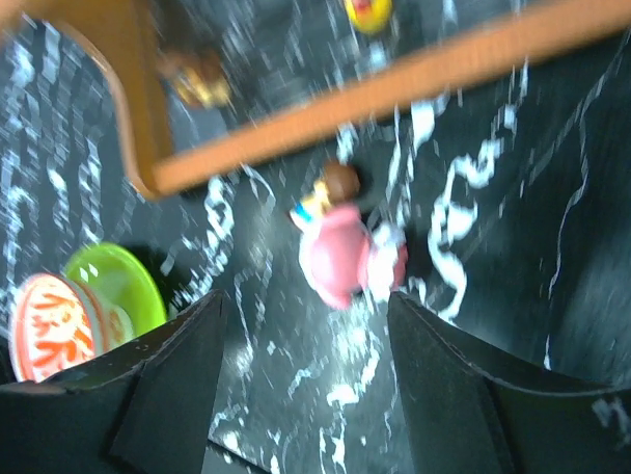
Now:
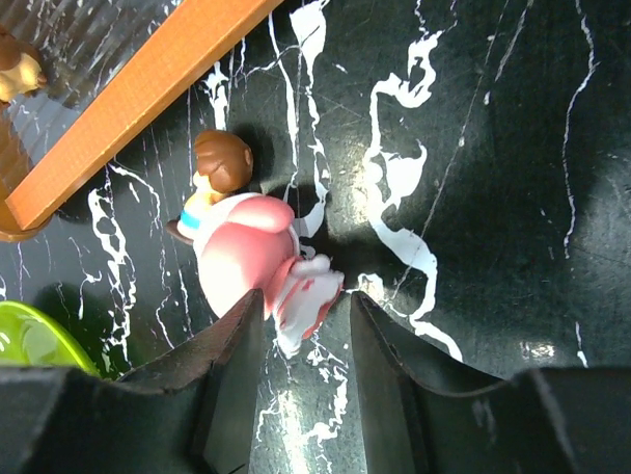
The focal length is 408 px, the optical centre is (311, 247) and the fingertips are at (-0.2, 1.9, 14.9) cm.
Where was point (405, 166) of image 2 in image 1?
[461, 215]
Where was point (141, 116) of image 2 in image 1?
[294, 138]
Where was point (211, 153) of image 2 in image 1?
[335, 176]
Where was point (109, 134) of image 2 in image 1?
[264, 143]
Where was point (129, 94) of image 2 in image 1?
[293, 126]
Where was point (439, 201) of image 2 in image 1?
[478, 243]
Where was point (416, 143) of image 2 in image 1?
[472, 203]
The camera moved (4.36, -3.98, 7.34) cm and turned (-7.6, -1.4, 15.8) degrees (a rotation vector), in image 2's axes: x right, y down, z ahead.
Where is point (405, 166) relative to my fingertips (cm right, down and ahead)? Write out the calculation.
Same point in image 1: (461, 215)
Lens distortion: small
With the camera's turn undone = (461, 215) rotated by (7.6, 1.4, -15.8) degrees = (454, 117)
Parallax in x = 454 − 405 = 49 px
Pixels from centre = 454 − 311 = 143 px
Depth = (focal length × move right − pixels from centre × move ahead) ÷ parallax = (408 × 4.36 − 143 × 7.34) ÷ 49 = (1778.88 − 1049.62) ÷ 49 = 729.26 ÷ 49 = 14.9 cm
Right of the camera = (x − centre x) × depth ÷ focal length = (405 − 311) × 14.9 ÷ 408 = 3.4 cm
Down from the camera = (y − centre y) × depth ÷ focal length = (166 − 247) × 14.9 ÷ 408 = -3.0 cm
Offset = (right, down, depth) − fingertips = (3.4, -3.0, 14.9) − (-0.2, 1.9, 14.9) = (3.6, -4.9, 0.0) cm
Between the fingers? no
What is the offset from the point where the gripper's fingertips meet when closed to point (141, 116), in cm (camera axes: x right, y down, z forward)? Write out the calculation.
Same point in image 1: (294, 138)
Lens distortion: small
With the camera's turn undone = (294, 138) rotated by (7.6, 1.4, -15.8) degrees = (265, 86)
Parallax in x = 265 − 141 = 124 px
Pixels from centre = 265 − 311 = -46 px
Depth = (focal length × move right − pixels from centre × move ahead) ÷ parallax = (408 × 4.36 − (-46) × 7.34) ÷ 124 = (1778.88 − (-337.64)) ÷ 124 = 2116.52 ÷ 124 = 17.1 cm
Right of the camera = (x − centre x) × depth ÷ focal length = (141 − 311) × 17.1 ÷ 408 = -7.1 cm
Down from the camera = (y − centre y) × depth ÷ focal length = (116 − 247) × 17.1 ÷ 408 = -5.5 cm
Offset = (right, down, depth) − fingertips = (-7.1, -5.5, 17.1) − (-0.2, 1.9, 14.9) = (-6.9, -7.4, 2.2) cm
Between the fingers? no
